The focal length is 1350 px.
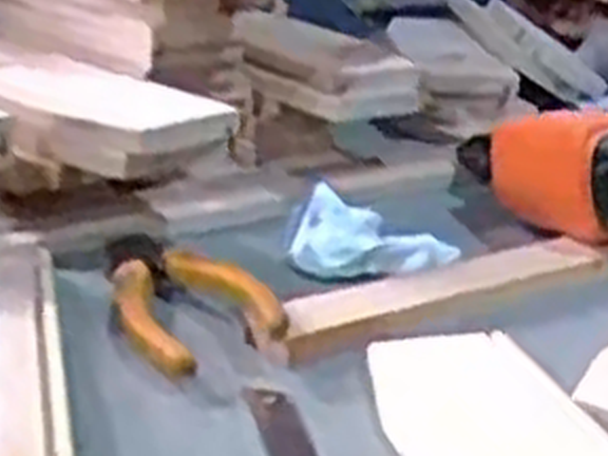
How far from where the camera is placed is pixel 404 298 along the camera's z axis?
0.586 meters

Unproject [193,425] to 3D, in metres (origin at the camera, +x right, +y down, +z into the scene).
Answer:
(-0.040, 0.072, 0.494)

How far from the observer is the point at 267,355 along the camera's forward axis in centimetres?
54.4

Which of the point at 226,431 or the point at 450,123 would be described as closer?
the point at 226,431

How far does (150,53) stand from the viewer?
68.4cm

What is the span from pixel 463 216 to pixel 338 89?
10.1 centimetres

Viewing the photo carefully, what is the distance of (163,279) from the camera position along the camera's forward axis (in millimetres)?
599

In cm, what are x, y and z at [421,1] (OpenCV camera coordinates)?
(9.4, -18.2, 109.0)

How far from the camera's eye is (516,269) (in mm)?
610

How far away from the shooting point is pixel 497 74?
89.2 centimetres

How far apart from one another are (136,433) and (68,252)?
172 mm

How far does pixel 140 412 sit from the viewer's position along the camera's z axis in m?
0.499

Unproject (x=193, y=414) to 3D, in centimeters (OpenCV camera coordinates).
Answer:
(-4.1, 6.9, 50.0)

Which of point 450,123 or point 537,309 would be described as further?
point 450,123

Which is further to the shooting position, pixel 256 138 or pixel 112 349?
pixel 256 138

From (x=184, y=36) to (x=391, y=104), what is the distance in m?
0.113

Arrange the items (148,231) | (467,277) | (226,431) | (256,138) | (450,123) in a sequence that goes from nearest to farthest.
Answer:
1. (226,431)
2. (467,277)
3. (148,231)
4. (256,138)
5. (450,123)

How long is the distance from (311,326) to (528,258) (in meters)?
0.127

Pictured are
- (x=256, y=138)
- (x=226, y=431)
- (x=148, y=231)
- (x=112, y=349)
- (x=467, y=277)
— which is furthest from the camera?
(x=256, y=138)

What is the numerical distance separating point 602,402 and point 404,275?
0.138 metres

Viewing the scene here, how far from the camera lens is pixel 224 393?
0.518m

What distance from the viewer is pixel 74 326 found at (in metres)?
0.545

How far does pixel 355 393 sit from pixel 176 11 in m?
0.241
